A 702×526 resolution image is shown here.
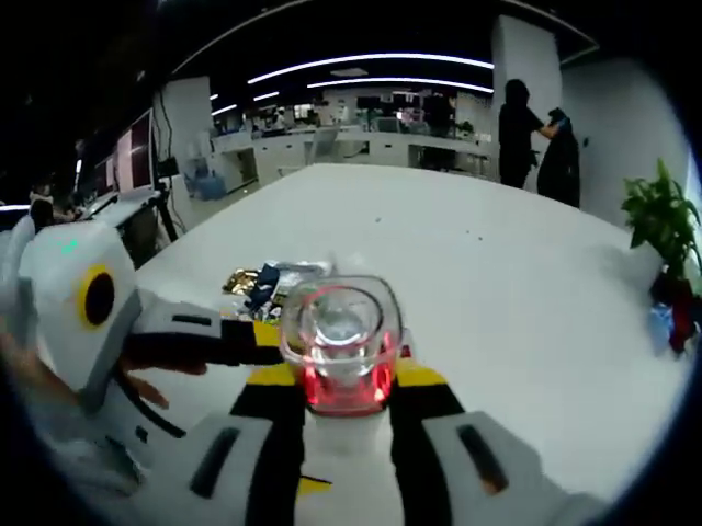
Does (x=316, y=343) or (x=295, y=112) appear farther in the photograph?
(x=295, y=112)

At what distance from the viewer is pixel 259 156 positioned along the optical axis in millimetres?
2573

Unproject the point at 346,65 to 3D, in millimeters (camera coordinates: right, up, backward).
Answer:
(-62, 4612, -3914)

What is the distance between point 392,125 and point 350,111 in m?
1.953

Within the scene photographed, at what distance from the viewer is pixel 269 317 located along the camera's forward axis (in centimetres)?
27.7

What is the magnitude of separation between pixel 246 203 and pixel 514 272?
2.368ft

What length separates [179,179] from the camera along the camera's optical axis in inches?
58.16

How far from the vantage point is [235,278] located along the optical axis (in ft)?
1.133

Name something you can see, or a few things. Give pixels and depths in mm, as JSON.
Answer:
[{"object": "table", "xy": [494, 263], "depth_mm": 351}]

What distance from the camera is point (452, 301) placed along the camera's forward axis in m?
0.289

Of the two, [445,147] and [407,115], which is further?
[407,115]

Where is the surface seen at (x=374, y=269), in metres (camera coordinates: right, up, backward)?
(0.040, -0.011, -0.356)

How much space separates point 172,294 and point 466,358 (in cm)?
45.8

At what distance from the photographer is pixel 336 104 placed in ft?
14.830

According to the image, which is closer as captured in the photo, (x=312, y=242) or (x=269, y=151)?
(x=312, y=242)

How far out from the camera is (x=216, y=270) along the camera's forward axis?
0.372 meters

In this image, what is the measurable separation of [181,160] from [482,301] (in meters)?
4.724

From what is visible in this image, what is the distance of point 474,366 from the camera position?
0.672 ft
